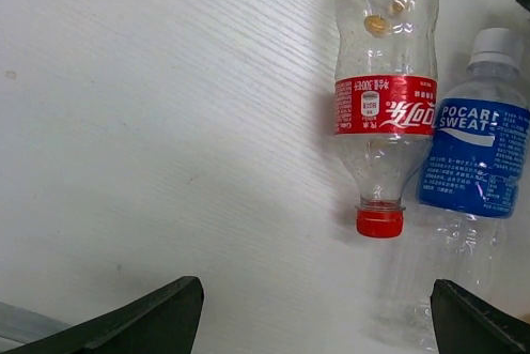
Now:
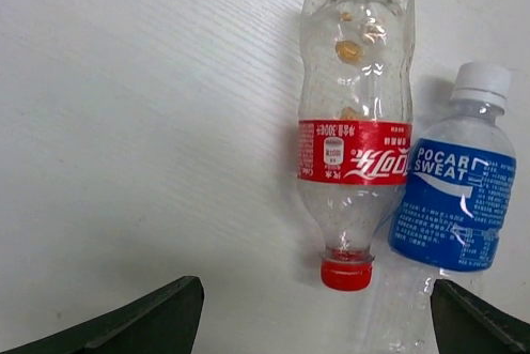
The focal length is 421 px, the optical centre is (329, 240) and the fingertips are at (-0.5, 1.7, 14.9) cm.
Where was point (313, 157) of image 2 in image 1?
[351, 111]
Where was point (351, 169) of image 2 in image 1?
[386, 119]
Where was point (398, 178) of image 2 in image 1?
[427, 128]
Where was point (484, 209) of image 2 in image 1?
[505, 156]
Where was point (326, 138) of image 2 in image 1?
[363, 93]
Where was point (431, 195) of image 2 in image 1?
[456, 146]
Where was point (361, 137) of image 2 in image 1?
[395, 90]
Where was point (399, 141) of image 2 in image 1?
[427, 95]
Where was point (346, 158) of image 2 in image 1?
[382, 109]
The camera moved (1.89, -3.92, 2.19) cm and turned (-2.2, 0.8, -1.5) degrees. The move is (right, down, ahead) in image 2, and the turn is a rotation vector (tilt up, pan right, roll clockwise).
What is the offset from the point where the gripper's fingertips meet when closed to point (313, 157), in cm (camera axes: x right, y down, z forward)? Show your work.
In image 1: (351, 111)
Lens distortion: small
With the camera's turn undone = (351, 111) rotated by (2.2, -0.8, 1.5) degrees = (349, 94)
Disparity in y = 94 - 157 = -63 px
Pixels from centre = 94 - 240 = -146 px
Depth = (focal length * move down - pixels from centre * move ahead) / disparity = (421 * (-3.92) - (-146) * 2.19) / (-63) = (-1650.32 - (-319.74)) / (-63) = -1330.58 / (-63) = 21.1 cm
Right of the camera = (x - centre x) * depth / focal length = (313 - 329) * 21.1 / 421 = -0.8 cm
Down from the camera = (y - centre y) * depth / focal length = (157 - 240) * 21.1 / 421 = -4.2 cm
Offset = (right, down, depth) - fingertips = (-0.8, -4.2, 21.1) - (-0.5, 1.7, 14.9) = (-0.3, -5.9, 6.2) cm
Would the fingertips close on that exact spot? no
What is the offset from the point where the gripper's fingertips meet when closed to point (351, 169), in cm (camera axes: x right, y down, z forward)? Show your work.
In image 1: (386, 119)
Lens distortion: small
With the camera's turn undone = (386, 119) rotated by (2.2, -0.8, 1.5) degrees = (384, 103)
Disparity in y = 103 - 169 = -66 px
Pixels from centre = 103 - 240 = -137 px
Depth = (focal length * move down - pixels from centre * move ahead) / disparity = (421 * (-3.92) - (-137) * 2.19) / (-66) = (-1650.32 - (-300.03)) / (-66) = -1350.29 / (-66) = 20.5 cm
Right of the camera = (x - centre x) * depth / focal length = (351 - 329) * 20.5 / 421 = 1.1 cm
Down from the camera = (y - centre y) * depth / focal length = (169 - 240) * 20.5 / 421 = -3.5 cm
Offset = (right, down, depth) - fingertips = (1.1, -3.5, 20.5) - (-0.5, 1.7, 14.9) = (1.6, -5.2, 5.6) cm
Would the fingertips close on that exact spot? no
